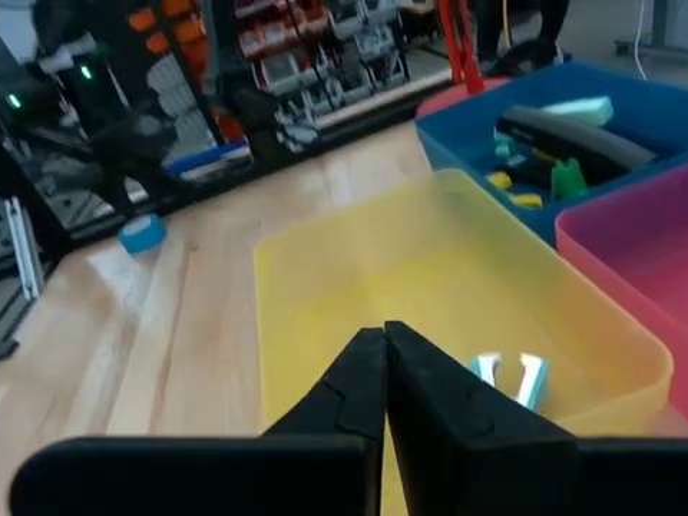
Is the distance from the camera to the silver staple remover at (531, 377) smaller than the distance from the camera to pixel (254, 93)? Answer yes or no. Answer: Yes
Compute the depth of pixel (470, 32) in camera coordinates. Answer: 58.3 cm
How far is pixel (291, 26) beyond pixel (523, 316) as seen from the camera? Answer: 184.9 cm
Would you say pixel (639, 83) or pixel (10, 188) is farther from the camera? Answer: Pixel (10, 188)
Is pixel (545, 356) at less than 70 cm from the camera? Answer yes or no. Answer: Yes
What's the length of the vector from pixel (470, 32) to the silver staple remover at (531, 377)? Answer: 48.1 cm
